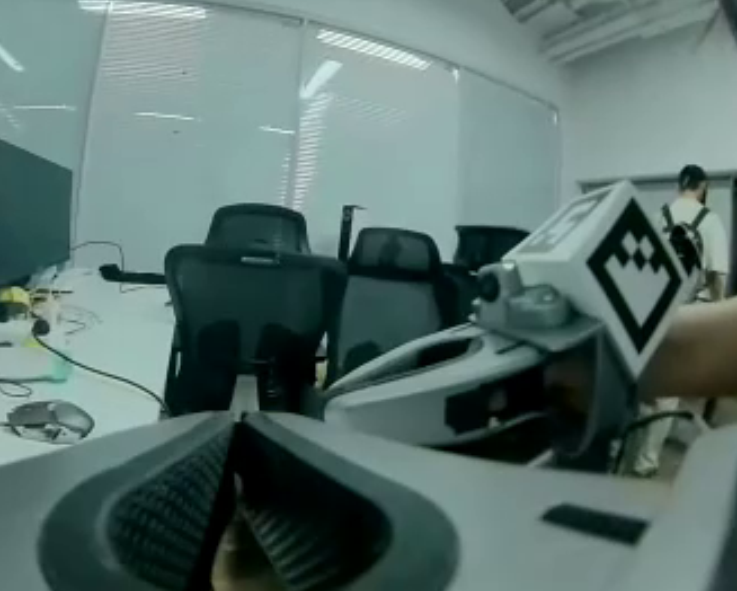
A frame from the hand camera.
Could you check which is nearer to the camera, the surface at (x=528, y=116) or the surface at (x=19, y=168)? Return JSON.
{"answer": "surface at (x=19, y=168)"}
Could you check which is nearer to the camera, the surface at (x=109, y=206) or the surface at (x=64, y=93)? Return JSON.
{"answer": "surface at (x=64, y=93)"}
Could you check which is nearer to the camera, the surface at (x=143, y=420) or the surface at (x=305, y=330)? Return JSON.
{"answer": "surface at (x=143, y=420)"}
Find the distance between the surface at (x=19, y=168) and the surface at (x=109, y=206). Report lengths in inches. No need to be exact. Return JSON.
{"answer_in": 37}
Compute the depth of the surface at (x=43, y=10) in camera coordinates. Report lengths in inches. No need to be exact. Return JSON.
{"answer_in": 21}
Please determine how far apart the surface at (x=143, y=420) and the surface at (x=64, y=93) are. Report lengths in inches. No need to be exact. Return JSON.
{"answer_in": 58}
